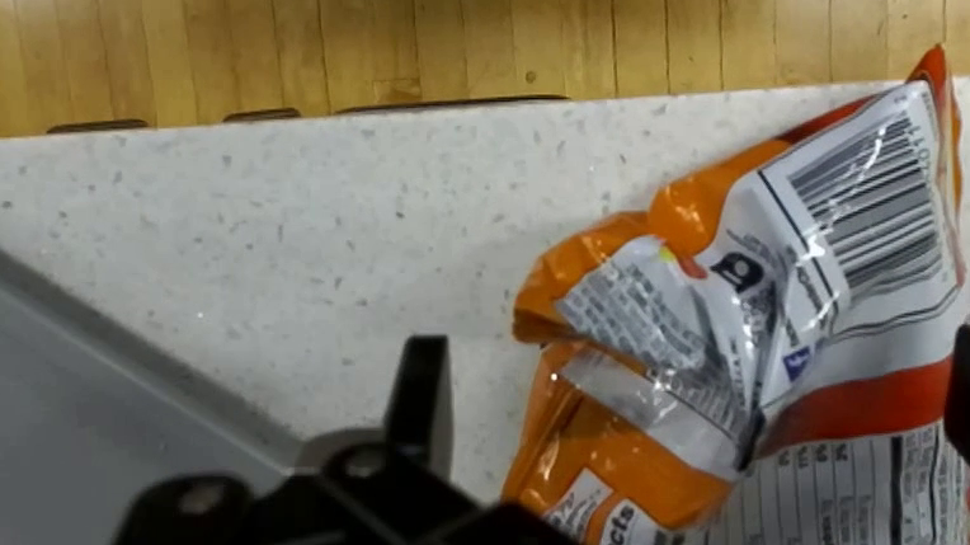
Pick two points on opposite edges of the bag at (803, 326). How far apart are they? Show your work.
Physical size ≈ 8.8 cm
Opposite edges: (544, 352), (962, 311)
Size in the image = √((962 - 544)² + (352 - 311)²) = 420 px
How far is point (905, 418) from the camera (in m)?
0.182
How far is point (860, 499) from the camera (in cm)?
18.8
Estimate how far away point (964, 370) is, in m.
0.153
